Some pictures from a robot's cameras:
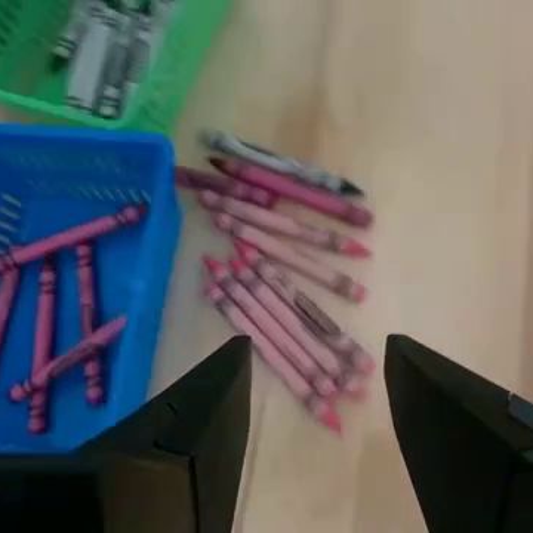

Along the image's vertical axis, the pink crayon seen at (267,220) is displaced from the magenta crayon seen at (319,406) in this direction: up.
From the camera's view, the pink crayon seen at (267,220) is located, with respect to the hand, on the left.
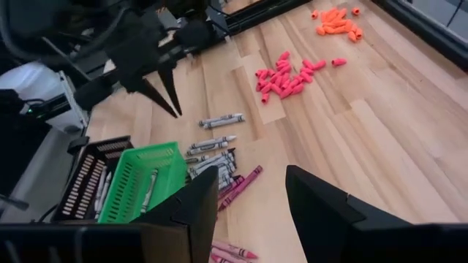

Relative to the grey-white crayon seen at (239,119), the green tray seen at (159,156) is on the left in the image.
